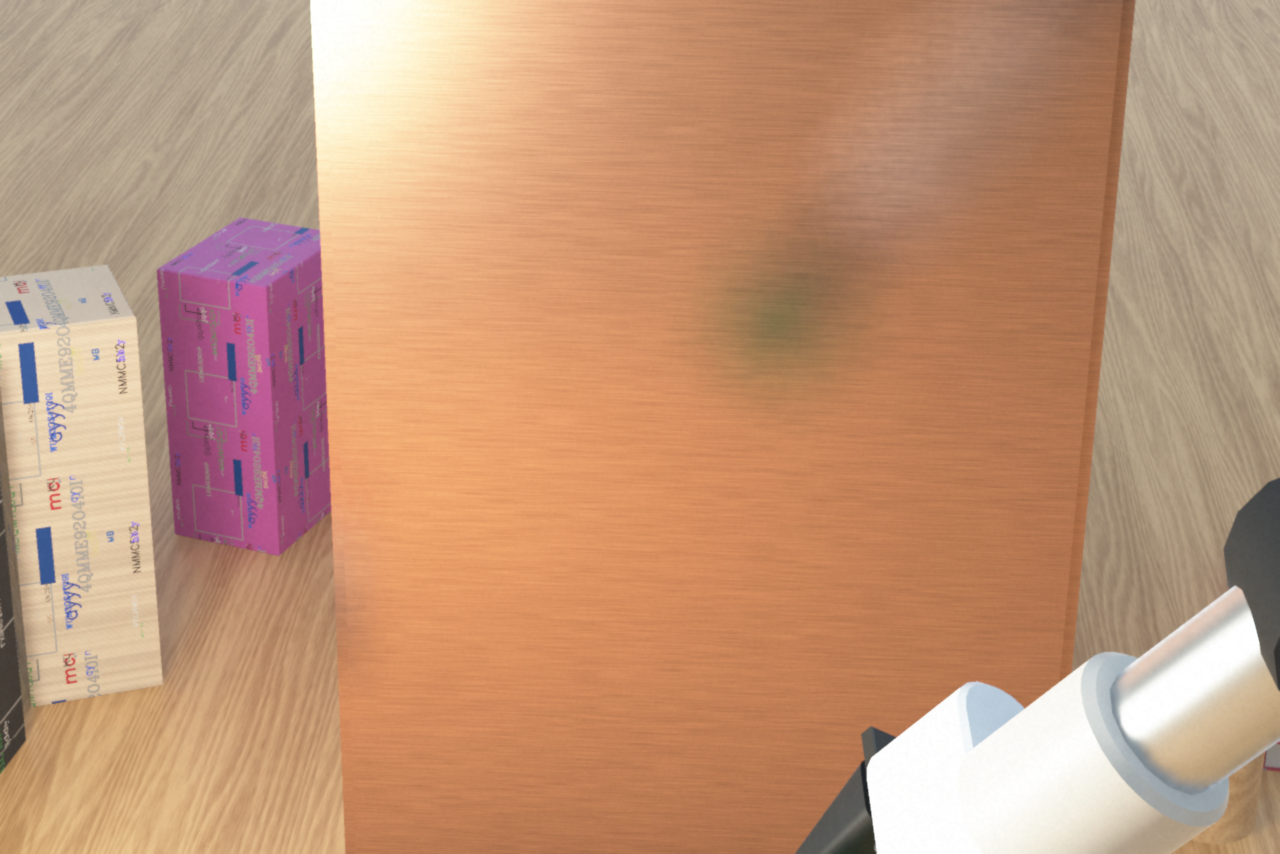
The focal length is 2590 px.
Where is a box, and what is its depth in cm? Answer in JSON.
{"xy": [76, 487], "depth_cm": 126.9}
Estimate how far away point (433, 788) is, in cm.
115.8
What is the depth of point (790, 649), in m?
1.12
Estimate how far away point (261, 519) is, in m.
1.46
